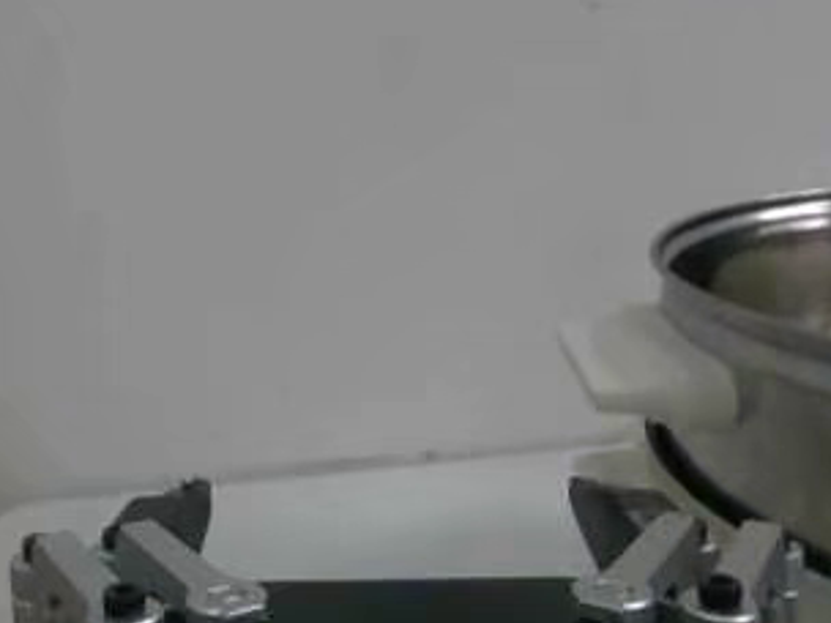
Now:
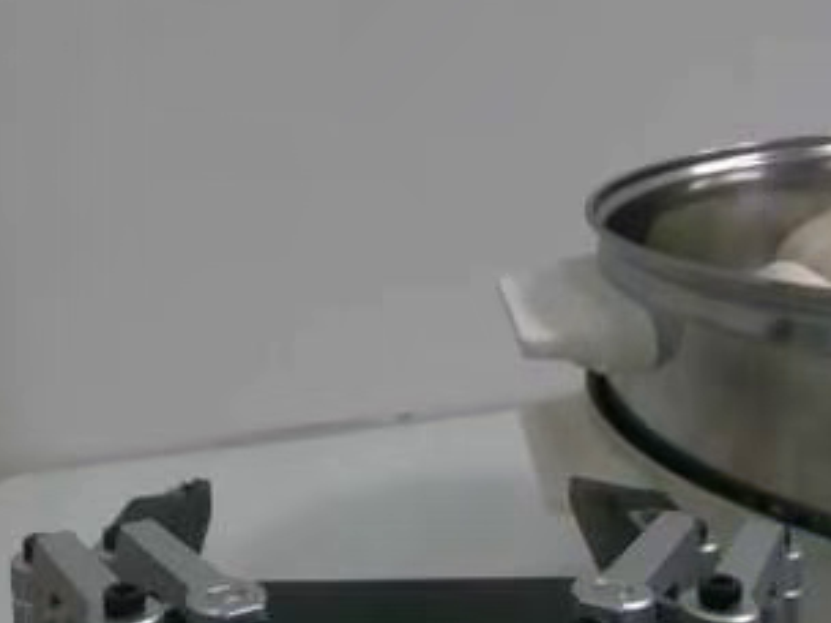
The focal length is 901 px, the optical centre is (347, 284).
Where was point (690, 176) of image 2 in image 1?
[757, 221]
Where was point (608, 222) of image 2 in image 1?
[672, 266]
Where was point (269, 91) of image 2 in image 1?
[308, 119]
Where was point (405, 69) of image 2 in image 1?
[447, 102]
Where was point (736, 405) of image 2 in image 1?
[827, 473]
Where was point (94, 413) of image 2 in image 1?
[114, 441]
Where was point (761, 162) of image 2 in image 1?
out of view
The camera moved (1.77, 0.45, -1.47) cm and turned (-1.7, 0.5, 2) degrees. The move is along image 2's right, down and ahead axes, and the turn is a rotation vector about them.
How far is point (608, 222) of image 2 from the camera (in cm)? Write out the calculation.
Same point in image 1: (672, 266)
Lens distortion: small
With the camera's turn undone = (672, 266) rotated by (1.7, -0.5, -2) degrees = (662, 228)
Disparity in x = 662 - 608 = 54 px
Pixels from centre = 662 - 347 = 315 px
Depth = (focal length * move right - pixels from centre * move ahead) / disparity = (901 * 1.77 - 315 * (-1.47)) / 54 = (1594.77 - (-463.05)) / 54 = 2057.82 / 54 = 38.1 cm
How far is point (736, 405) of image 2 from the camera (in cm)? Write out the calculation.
Same point in image 1: (827, 473)
Lens distortion: small
With the camera's turn undone = (827, 473) rotated by (1.7, -0.5, -2) degrees = (820, 428)
Disparity in x = 820 - 736 = 84 px
Pixels from centre = 820 - 347 = 473 px
Depth = (focal length * move right - pixels from centre * move ahead) / disparity = (901 * 1.77 - 473 * (-1.47)) / 84 = (1594.77 - (-695.31)) / 84 = 2290.08 / 84 = 27.3 cm
